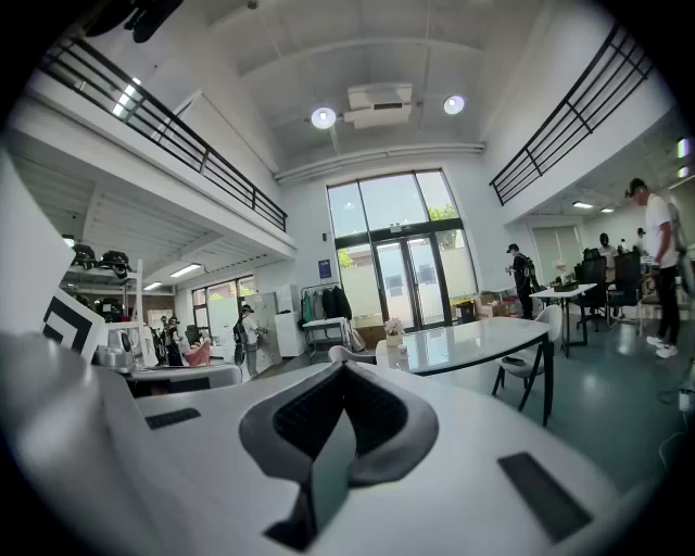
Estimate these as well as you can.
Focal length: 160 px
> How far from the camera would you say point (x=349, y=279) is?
401.0 centimeters
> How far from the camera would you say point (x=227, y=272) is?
412.7 centimeters
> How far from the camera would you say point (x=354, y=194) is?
416.3 centimeters
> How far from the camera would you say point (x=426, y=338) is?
112.4 centimeters
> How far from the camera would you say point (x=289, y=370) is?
256.3 centimeters
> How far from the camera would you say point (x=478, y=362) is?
59.7 centimeters
